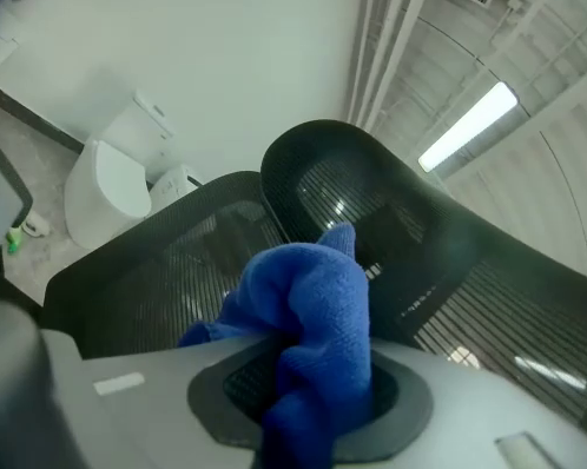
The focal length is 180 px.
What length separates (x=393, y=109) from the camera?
1757 millimetres

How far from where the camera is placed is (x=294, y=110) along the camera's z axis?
1.821 meters

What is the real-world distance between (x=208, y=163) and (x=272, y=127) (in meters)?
0.827

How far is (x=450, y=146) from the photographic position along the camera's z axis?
1.109 meters

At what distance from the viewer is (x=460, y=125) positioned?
3.007 ft

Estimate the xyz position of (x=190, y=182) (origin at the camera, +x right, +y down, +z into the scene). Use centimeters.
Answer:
(-89.0, -45.0, 142.8)

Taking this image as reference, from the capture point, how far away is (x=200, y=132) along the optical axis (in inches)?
58.03

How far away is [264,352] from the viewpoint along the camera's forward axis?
6.4 cm

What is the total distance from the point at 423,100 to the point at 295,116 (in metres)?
1.439

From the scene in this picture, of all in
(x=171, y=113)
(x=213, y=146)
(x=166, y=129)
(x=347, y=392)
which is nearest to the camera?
(x=347, y=392)

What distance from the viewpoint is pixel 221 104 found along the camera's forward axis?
1340mm

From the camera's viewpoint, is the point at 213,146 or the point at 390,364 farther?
the point at 213,146

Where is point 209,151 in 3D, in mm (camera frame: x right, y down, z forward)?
(-887, -860, 1717)

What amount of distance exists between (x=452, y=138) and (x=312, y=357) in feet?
6.080

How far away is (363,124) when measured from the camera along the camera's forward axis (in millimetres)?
2075

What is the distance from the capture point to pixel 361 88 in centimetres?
166.4

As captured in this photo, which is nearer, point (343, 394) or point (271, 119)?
point (343, 394)

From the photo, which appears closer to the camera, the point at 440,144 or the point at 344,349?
the point at 344,349

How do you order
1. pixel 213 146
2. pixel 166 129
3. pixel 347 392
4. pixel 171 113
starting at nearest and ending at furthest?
1. pixel 347 392
2. pixel 166 129
3. pixel 171 113
4. pixel 213 146

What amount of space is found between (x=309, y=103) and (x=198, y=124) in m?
1.229

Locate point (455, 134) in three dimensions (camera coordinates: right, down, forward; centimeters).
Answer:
(129.1, -84.6, 100.5)

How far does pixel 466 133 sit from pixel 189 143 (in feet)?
7.794

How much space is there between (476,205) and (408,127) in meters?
1.233
